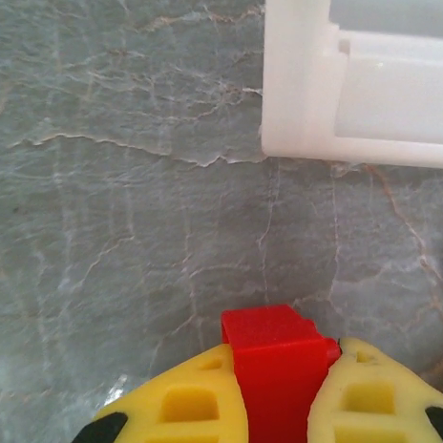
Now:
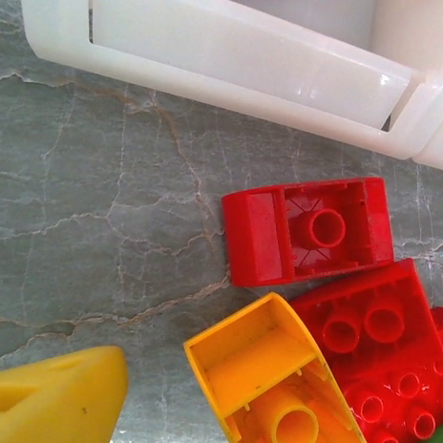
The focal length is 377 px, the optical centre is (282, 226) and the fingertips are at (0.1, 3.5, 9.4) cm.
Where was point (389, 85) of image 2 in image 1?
out of view
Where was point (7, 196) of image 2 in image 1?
[231, 289]
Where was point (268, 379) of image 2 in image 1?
out of view
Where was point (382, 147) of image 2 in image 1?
out of view
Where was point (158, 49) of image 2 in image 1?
[413, 128]
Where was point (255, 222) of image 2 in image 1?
out of view
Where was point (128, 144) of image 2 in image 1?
[341, 213]
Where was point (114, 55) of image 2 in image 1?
[357, 144]
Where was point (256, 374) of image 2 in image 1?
out of view
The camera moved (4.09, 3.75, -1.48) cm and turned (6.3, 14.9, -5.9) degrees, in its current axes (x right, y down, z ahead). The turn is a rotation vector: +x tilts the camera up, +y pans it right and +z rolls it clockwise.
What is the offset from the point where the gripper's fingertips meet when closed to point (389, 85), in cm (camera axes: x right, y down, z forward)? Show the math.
Match in image 1: out of view, so can't triangulate
Depth ≈ 11.2 cm
Right of the camera = (x - centre x) * depth / focal length = (389 - 282) * 11.2 / 377 = 3.2 cm
Down from the camera = (y - centre y) * depth / focal length = (85 - 226) * 11.2 / 377 = -4.2 cm
From the fingertips = (right, down, depth) - fingertips = (3.2, -4.2, 11.2) - (0.1, 3.5, 9.4) = (3.1, -7.7, 1.8) cm
If I closed now, would that point be between the fingertips? no
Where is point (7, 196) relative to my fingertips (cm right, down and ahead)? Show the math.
Match in image 1: (231, 289)
Lens distortion: small
Corrected for the turn = (231, 289) rotated by (-6.3, -14.9, 5.9) degrees = (113, 328)
Parallax in y = 328 - 196 = 132 px
Pixels from centre = 328 - 226 = 102 px
Depth = (focal length * move down - pixels from centre * move ahead) / parallax = (377 * 3.75 - 102 * (-1.48)) / 132 = (1413.75 - (-150.96)) / 132 = 1564.71 / 132 = 11.9 cm
Right of the camera = (x - centre x) * depth / focal length = (7 - 282) * 11.9 / 377 = -8.7 cm
Down from the camera = (y - centre y) * depth / focal length = (196 - 226) * 11.9 / 377 = -0.9 cm
From the fingertips = (right, down, depth) - fingertips = (-8.7, -0.9, 11.9) - (0.1, 3.5, 9.4) = (-8.8, -4.4, 2.5) cm
If I closed now, would that point be between the fingertips? no
